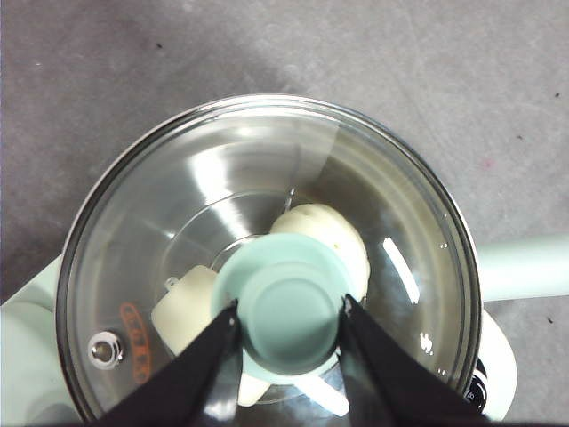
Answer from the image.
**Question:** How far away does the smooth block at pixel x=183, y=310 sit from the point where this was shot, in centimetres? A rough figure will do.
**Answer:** 17

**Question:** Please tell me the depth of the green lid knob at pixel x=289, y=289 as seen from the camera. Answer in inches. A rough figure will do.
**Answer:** 4

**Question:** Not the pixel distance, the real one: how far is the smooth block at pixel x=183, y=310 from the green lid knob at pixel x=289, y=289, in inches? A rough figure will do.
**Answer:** 3

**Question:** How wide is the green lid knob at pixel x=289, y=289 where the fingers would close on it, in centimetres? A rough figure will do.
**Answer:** 4

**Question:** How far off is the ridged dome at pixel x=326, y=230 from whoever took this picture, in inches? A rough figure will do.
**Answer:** 7

